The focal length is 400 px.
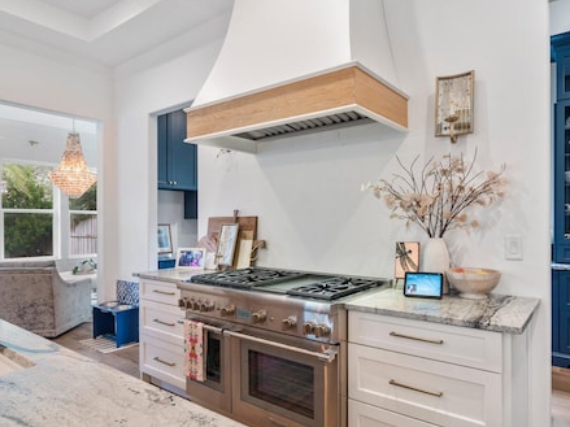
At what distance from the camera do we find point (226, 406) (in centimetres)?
222

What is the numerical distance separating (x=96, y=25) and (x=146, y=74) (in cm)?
55

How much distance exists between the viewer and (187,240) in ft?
19.1

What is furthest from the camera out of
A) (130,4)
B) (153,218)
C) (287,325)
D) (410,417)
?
(153,218)

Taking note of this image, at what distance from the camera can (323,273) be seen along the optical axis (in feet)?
8.61

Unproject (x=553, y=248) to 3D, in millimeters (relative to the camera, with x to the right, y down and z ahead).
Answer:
(2368, 309, 3320)

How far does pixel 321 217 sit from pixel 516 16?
1.54 meters

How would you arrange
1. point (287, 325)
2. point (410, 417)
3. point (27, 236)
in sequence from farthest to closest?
point (27, 236) → point (287, 325) → point (410, 417)

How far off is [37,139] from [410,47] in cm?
653

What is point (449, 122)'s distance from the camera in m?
2.07

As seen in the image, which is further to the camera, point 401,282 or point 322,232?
point 322,232

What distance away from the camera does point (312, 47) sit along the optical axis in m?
2.07

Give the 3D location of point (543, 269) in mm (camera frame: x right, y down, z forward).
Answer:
(1256, 271, 1832)

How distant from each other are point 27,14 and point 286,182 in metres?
2.58

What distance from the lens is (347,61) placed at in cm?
189

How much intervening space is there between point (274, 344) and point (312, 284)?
0.40m

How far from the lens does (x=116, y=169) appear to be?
14.5 ft

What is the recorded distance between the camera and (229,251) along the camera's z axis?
3037mm

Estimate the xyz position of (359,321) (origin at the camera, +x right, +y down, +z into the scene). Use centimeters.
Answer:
(34, 49, 177)

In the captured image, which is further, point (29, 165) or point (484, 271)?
point (29, 165)

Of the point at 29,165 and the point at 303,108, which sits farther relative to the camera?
the point at 29,165

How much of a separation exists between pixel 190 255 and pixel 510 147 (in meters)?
2.44

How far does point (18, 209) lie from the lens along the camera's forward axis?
660 centimetres
